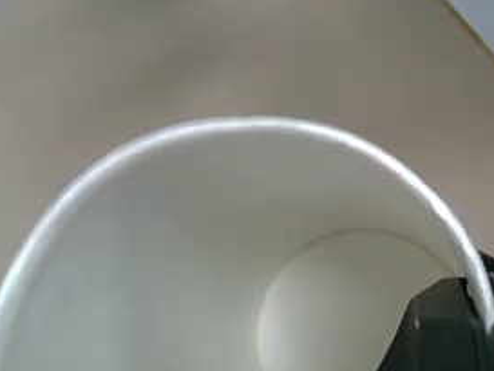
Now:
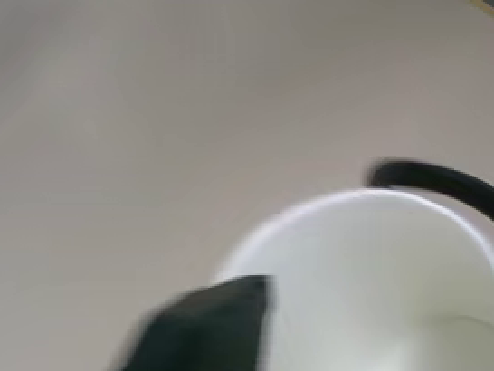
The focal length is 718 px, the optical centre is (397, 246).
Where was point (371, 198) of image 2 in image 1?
moved
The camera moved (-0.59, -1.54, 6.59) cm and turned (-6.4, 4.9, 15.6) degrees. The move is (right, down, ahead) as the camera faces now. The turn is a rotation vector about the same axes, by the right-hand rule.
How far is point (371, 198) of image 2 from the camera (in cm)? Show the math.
Match in image 1: it moved, so can't triangulate
Depth by eye: about 16.0 cm
